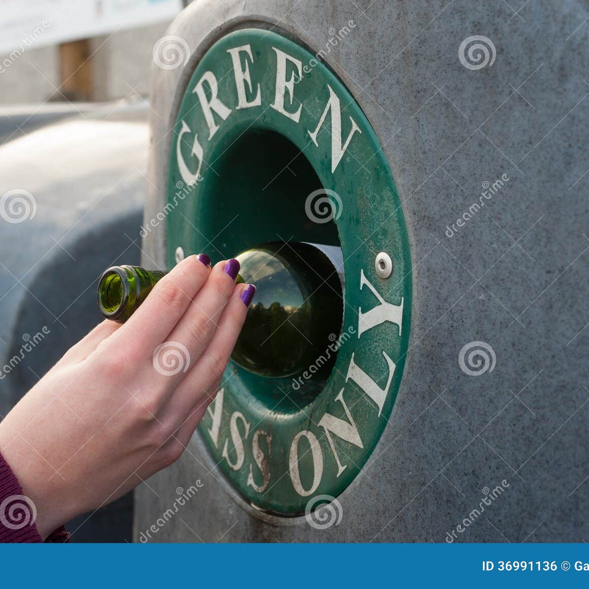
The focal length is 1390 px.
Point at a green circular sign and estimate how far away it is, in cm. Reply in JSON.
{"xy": [313, 195], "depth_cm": 102.3}
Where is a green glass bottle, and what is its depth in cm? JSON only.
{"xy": [272, 310], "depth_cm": 92.2}
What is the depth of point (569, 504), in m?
0.761
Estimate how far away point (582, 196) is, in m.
0.746
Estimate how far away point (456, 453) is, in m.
0.802
